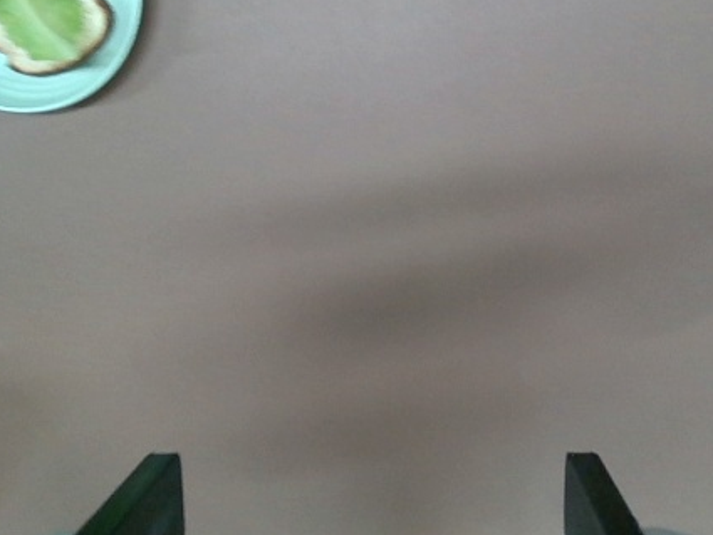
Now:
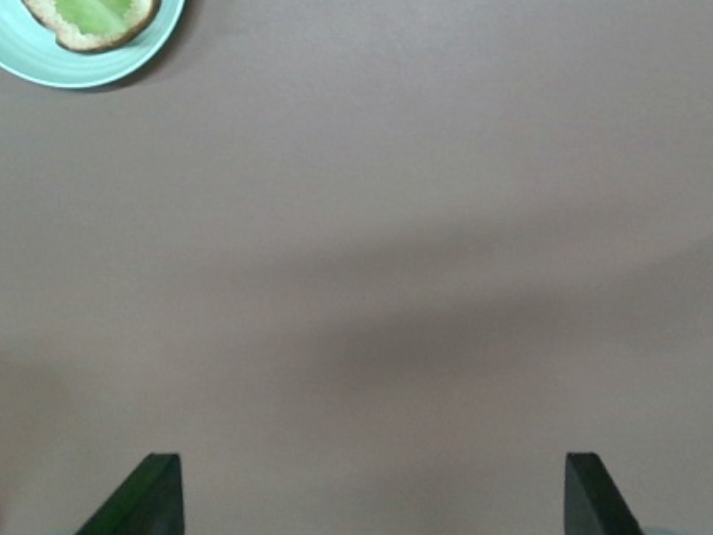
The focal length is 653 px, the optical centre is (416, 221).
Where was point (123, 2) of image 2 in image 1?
[73, 26]
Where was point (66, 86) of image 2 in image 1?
[20, 110]
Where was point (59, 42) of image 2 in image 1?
[11, 65]
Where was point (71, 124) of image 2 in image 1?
[29, 147]
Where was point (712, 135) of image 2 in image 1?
[669, 144]
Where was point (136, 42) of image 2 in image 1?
[90, 63]
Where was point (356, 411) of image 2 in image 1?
[327, 419]
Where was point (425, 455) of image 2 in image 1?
[396, 459]
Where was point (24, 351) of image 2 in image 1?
out of view
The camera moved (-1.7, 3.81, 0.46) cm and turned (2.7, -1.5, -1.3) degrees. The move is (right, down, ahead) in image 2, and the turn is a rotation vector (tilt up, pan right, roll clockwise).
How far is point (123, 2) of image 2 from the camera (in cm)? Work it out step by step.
Same point in image 1: (73, 26)
Lens distortion: small
Without the rotation = (73, 26) rotated by (-2.7, 1.5, 1.3) degrees = (103, 54)
Parallax in y = 54 - 2 = 52 px
Pixels from centre = 54 - 221 = -167 px
Depth = (focal length · move down - pixels from centre · move ahead) / parallax = (653 · 3.81 - (-167) · 0.46) / 52 = (2487.93 - (-76.82)) / 52 = 2564.75 / 52 = 49.3 cm
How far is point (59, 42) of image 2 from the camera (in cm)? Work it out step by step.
Same point in image 1: (11, 65)
Lens distortion: small
Without the rotation = (11, 65) rotated by (-2.7, 1.5, 1.3) degrees = (41, 91)
Parallax in y = 91 - 42 = 49 px
Pixels from centre = 91 - 221 = -130 px
Depth = (focal length · move down - pixels from centre · move ahead) / parallax = (653 · 3.81 - (-130) · 0.46) / 49 = (2487.93 - (-59.8)) / 49 = 2547.73 / 49 = 52.0 cm
